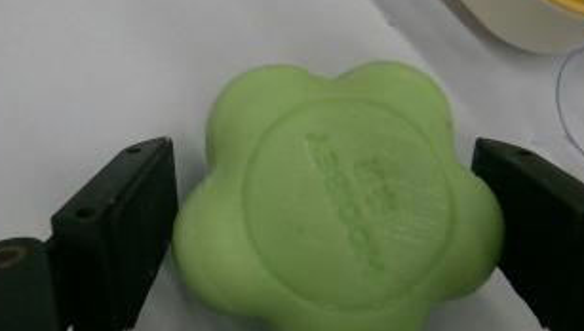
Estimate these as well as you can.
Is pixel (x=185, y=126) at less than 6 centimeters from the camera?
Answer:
No
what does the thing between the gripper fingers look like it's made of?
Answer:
soap, by the look of it
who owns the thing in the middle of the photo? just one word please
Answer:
unknown
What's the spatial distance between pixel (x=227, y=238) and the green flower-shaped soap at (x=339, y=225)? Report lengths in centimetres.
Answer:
Around 2.0 centimeters
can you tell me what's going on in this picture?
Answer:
a green flower-shaped piece with raised lettering sits between two black gripper fingers, over a pale surface.
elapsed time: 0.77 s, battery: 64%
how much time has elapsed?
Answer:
0.77 s
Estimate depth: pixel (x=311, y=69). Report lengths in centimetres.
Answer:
Around 11.6 centimeters
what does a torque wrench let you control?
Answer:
how tightly a bolt is turned
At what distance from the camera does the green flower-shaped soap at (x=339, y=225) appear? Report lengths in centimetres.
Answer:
Around 7.4 centimeters
